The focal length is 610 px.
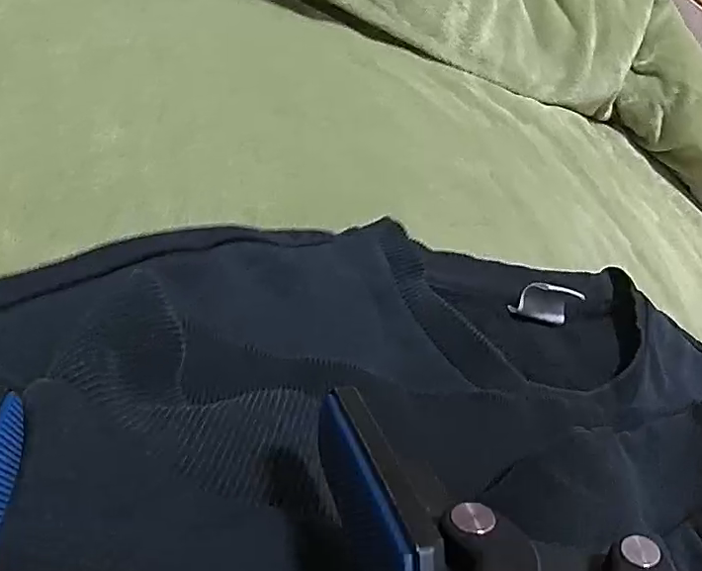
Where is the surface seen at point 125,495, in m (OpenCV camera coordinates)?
(-0.049, 0.049, 0.127)

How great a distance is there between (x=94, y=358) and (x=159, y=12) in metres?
0.27

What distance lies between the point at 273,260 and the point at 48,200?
0.282 feet

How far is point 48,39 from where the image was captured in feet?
0.88

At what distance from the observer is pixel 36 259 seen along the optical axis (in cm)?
18.2

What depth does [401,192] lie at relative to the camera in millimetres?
318

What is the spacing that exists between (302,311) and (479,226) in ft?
0.52

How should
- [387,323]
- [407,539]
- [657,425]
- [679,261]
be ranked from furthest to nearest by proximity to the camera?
[679,261]
[657,425]
[387,323]
[407,539]

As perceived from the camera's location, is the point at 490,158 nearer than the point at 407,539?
No

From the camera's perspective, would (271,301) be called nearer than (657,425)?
Yes

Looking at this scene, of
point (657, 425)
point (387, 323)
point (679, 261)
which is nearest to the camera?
point (387, 323)

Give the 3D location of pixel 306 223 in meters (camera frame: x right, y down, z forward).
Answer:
(-0.019, -0.027, 0.262)

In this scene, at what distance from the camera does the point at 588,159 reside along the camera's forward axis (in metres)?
0.51

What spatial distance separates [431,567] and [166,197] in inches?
7.54

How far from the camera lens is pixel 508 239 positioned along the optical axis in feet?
1.11

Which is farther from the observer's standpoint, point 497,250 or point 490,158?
point 490,158

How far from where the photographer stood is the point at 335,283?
0.23 meters

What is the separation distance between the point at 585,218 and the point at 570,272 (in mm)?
112

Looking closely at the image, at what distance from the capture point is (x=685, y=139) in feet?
1.97

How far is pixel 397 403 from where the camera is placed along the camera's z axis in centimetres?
20.7

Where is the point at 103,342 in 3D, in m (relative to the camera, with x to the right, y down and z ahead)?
(-0.070, 0.017, 0.163)

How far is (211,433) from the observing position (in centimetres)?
14.9

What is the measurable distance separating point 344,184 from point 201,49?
0.12 metres
